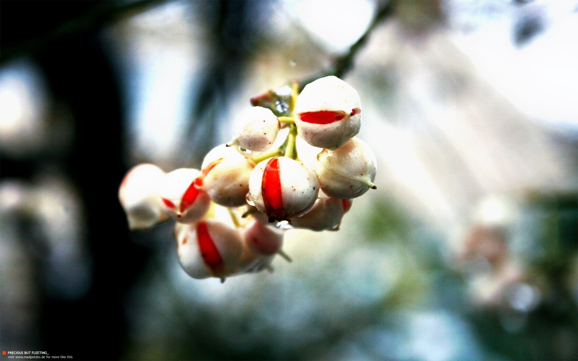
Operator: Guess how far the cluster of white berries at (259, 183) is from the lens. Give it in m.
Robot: 0.08
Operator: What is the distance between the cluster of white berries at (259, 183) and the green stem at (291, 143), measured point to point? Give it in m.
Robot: 0.01
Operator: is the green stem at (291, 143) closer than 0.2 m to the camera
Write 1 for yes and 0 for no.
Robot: 1
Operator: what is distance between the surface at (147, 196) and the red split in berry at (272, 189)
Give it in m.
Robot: 0.03
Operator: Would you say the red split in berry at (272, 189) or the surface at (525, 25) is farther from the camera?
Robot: surface at (525, 25)
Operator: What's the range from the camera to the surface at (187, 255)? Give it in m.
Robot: 0.10
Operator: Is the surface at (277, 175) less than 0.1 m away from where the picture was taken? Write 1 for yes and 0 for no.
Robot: 1
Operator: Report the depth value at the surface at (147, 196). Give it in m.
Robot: 0.10
